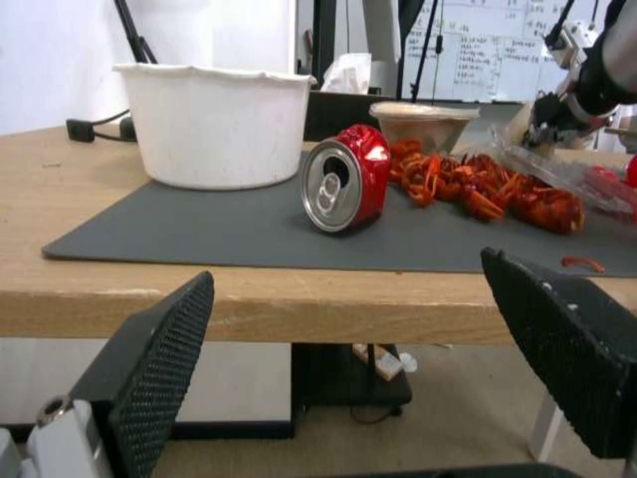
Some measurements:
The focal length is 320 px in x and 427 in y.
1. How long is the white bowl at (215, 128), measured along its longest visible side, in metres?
I'd put the white bowl at (215, 128) at 0.182 m.
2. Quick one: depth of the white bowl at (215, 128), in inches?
The depth is 12.3 in.
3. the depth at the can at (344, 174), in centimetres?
About 24.7 cm from the camera.
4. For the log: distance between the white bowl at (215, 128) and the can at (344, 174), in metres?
~0.142 m
